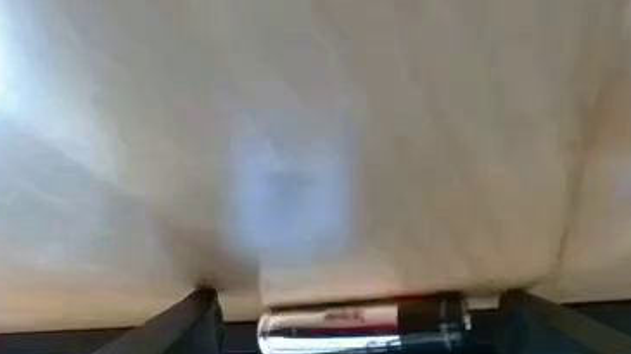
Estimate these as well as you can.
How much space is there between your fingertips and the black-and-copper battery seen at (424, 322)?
12 mm
